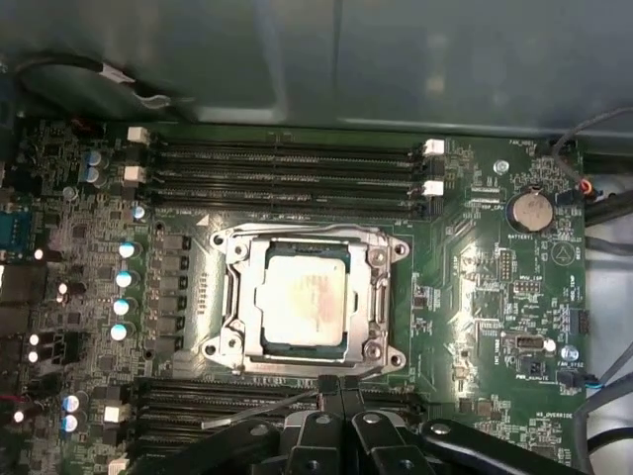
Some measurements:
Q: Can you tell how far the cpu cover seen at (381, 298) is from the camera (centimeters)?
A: 19cm
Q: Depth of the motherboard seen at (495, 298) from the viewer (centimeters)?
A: 20cm
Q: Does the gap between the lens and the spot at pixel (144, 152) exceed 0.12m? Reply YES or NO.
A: YES
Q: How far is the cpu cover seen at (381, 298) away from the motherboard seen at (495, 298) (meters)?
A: 0.06m
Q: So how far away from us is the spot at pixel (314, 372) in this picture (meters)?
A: 0.19m
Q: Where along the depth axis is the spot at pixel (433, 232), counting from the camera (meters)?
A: 0.20m
